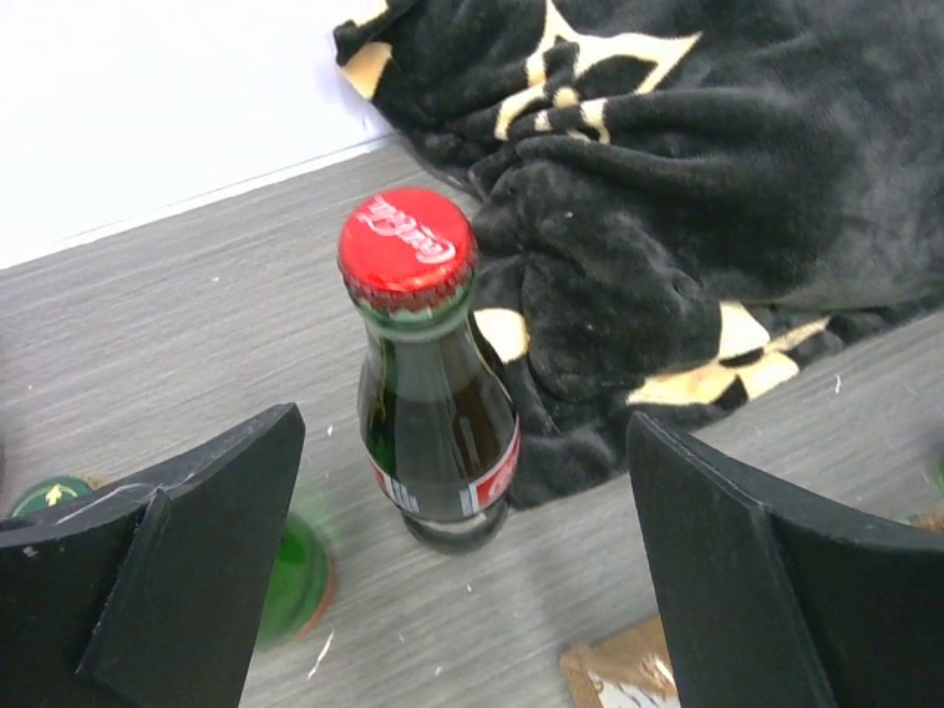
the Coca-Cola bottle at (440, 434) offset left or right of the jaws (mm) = left 7
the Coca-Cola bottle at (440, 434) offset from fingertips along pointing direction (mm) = 6
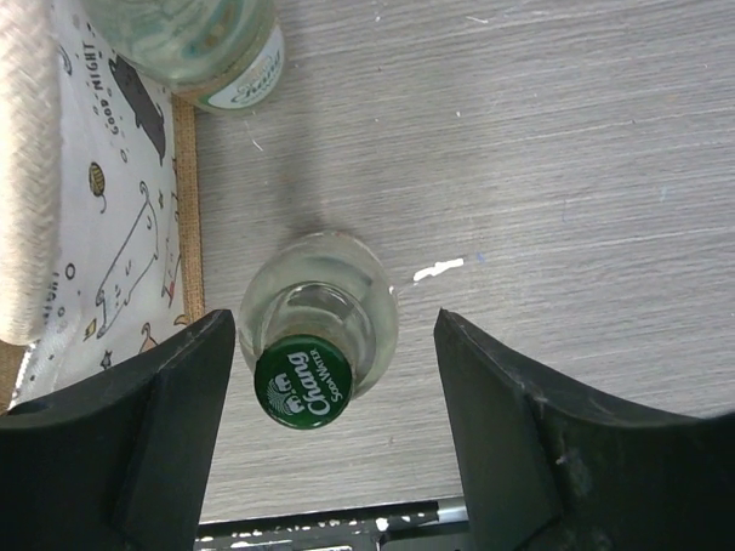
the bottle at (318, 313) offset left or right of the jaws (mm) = left 4
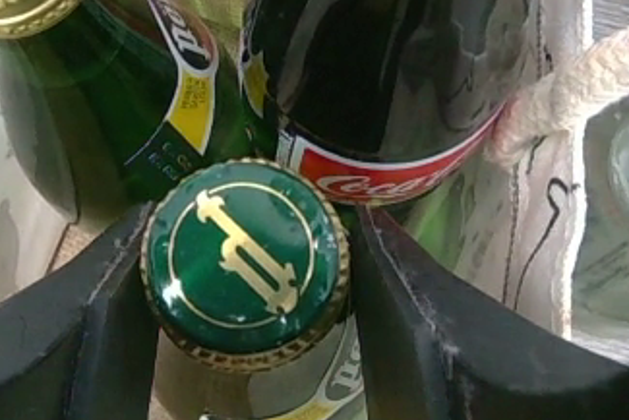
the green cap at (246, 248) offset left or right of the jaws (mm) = left 1
